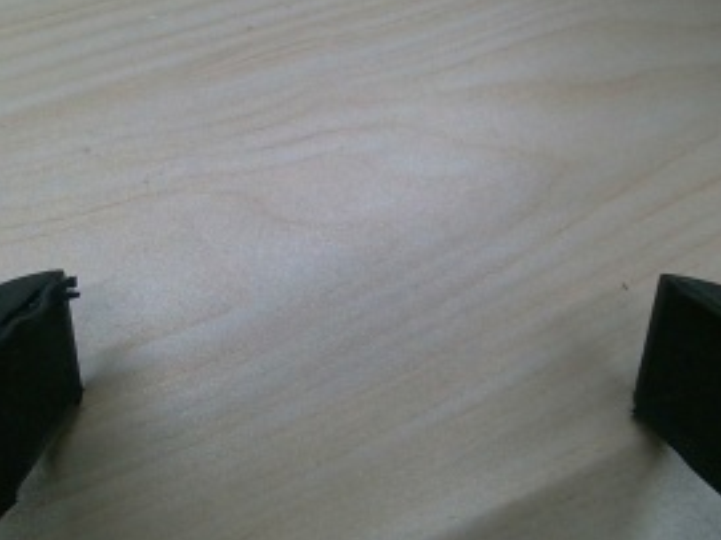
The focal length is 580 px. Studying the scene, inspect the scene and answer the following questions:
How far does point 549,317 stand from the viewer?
0.344ft

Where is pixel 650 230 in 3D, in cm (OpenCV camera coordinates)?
(5.5, -0.8, 11.5)

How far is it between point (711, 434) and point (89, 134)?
0.118m

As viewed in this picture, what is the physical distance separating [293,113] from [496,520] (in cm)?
8.5

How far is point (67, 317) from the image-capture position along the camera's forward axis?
0.078 m

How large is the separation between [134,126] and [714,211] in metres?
0.117

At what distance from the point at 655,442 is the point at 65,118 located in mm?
126

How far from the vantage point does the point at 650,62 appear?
5.35 inches

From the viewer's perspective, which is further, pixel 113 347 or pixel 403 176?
pixel 403 176

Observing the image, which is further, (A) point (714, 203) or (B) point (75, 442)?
(A) point (714, 203)

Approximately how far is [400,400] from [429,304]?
18mm

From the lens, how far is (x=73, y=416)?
89mm

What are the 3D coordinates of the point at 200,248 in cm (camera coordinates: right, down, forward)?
(-3.0, -0.4, 10.5)

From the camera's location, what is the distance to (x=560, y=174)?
0.391 feet

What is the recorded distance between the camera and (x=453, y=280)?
10.6cm

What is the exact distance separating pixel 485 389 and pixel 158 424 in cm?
5.4

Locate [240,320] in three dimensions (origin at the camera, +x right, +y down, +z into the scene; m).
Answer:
(-0.021, 0.009, 0.099)

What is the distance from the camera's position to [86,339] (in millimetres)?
95

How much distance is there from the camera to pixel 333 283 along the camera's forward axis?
0.341 ft

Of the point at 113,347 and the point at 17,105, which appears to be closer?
the point at 113,347

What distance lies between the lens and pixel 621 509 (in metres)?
0.092
